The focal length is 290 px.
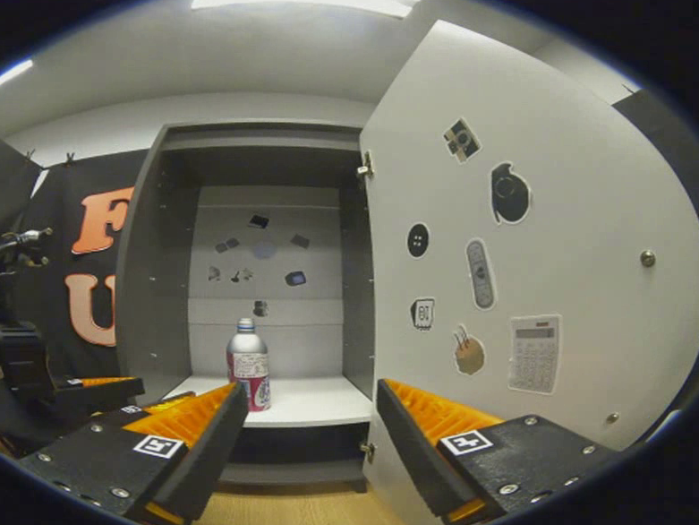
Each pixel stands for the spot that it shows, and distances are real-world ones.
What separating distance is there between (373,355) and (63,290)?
1010 millimetres

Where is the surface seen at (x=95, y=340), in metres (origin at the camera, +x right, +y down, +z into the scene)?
(-0.796, 0.278, 0.600)

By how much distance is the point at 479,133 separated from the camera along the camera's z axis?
188 millimetres

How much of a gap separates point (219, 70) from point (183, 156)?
1.462 m

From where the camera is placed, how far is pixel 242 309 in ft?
2.020

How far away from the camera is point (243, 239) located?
0.651 metres

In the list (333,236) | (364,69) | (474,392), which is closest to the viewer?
(474,392)

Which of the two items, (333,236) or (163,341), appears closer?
(163,341)

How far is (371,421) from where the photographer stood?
0.386 metres

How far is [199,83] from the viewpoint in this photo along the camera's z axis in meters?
1.305

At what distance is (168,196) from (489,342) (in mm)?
531

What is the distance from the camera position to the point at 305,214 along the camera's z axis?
27.90 inches

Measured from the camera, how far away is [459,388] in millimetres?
201

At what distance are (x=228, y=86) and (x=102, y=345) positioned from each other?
1817mm

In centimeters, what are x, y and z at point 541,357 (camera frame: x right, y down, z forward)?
(11.5, 6.0, 13.0)

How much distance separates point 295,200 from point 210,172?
235mm

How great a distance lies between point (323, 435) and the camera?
25.17 inches

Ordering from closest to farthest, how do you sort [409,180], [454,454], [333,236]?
[454,454] < [409,180] < [333,236]

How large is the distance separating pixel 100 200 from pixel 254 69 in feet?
4.314

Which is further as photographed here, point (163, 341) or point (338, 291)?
point (338, 291)

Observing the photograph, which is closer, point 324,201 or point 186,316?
point 186,316

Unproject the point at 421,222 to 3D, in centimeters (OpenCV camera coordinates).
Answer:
(7.5, -4.7, 28.8)

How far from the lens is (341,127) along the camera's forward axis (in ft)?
1.623
